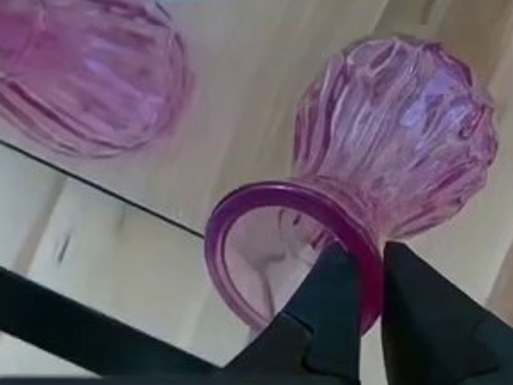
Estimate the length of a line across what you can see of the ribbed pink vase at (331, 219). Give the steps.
Real size ~ 9.1 cm
Edge pixels: (250, 325), (456, 58)
Size in pixels = sqrt((456 - 250)**2 + (325 - 58)**2) = 337 px
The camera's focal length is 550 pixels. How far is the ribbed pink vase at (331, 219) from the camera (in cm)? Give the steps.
Distance = focal length * real size / size in pixels = 550 * 9.1 / 337 = 14.9 cm
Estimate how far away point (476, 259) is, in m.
0.289
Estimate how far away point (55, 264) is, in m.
0.274
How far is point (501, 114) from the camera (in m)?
0.288
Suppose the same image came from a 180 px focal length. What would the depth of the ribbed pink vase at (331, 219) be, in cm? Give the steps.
Distance = focal length * real size / size in pixels = 180 * 9.1 / 337 = 4.9 cm
